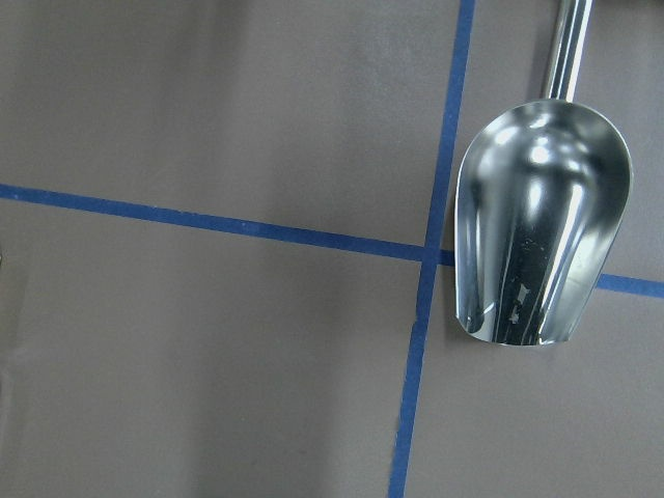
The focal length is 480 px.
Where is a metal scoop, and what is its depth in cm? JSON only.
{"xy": [540, 239], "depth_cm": 28.5}
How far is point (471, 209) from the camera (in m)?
0.291
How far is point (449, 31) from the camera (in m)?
0.328
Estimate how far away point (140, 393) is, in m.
0.320
